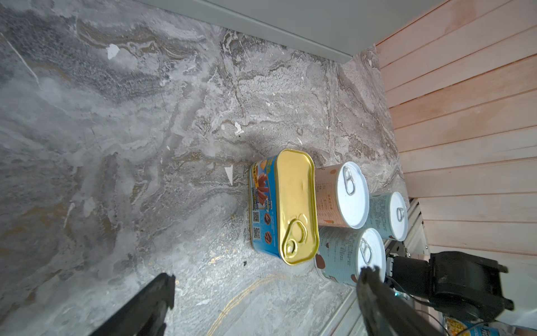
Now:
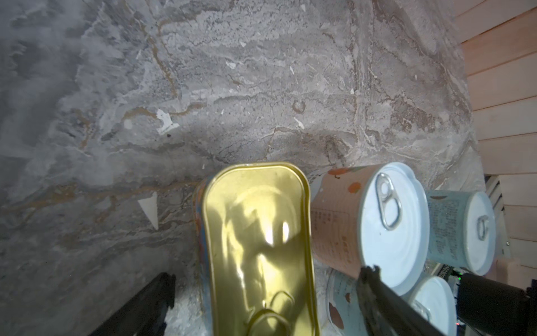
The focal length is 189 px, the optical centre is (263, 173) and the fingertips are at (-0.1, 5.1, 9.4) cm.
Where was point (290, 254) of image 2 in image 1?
[305, 197]
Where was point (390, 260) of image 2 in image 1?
[350, 210]
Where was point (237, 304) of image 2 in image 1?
[285, 212]
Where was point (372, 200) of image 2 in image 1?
[341, 178]
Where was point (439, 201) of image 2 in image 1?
[376, 197]
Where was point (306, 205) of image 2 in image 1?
[312, 175]
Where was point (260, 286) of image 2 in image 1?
[294, 208]
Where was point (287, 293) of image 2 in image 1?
[304, 215]
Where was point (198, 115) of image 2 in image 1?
[252, 128]
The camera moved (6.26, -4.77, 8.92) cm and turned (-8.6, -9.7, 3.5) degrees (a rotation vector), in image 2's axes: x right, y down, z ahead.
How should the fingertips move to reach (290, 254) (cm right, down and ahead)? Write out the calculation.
Match in image 1: (305, 197)
Lens distortion: small
Without the rotation = (305, 197) rotated by (8.6, 9.7, -3.5) degrees = (340, 165)
Disparity in y = 165 - 254 = -89 px
Pixels from centre = 165 - 173 = -8 px
Depth = (focal length · move down - pixels from centre · move ahead) / disparity = (189 · (-4.77) - (-8) · 8.92) / (-89) = (-901.53 - (-71.36)) / (-89) = -830.17 / (-89) = 9.3 cm
Right of the camera ≈ 1.3 cm
Down from the camera ≈ 3.7 cm
From the fingertips = (right, down, depth) - fingertips = (1.3, 3.7, 9.3) - (-0.1, 5.1, 9.4) = (1.4, -1.4, -0.1) cm
If I closed now, would that point be between the fingertips? maybe
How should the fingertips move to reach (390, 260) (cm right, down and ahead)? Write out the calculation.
Match in image 1: (350, 210)
Lens distortion: small
Without the rotation = (350, 210) rotated by (8.6, 9.7, -3.5) degrees = (392, 177)
Disparity in y = 177 - 260 = -83 px
Pixels from centre = 177 - 173 = 4 px
Depth = (focal length · move down - pixels from centre · move ahead) / disparity = (189 · (-4.77) - 4 · 8.92) / (-83) = (-901.53 - 35.68) / (-83) = -937.21 / (-83) = 11.3 cm
Right of the camera ≈ 7.6 cm
Down from the camera ≈ 4.9 cm
From the fingertips = (right, down, depth) - fingertips = (7.6, 4.9, 11.3) - (-0.1, 5.1, 9.4) = (7.7, -0.2, 1.9) cm
If I closed now, would that point be between the fingertips? no
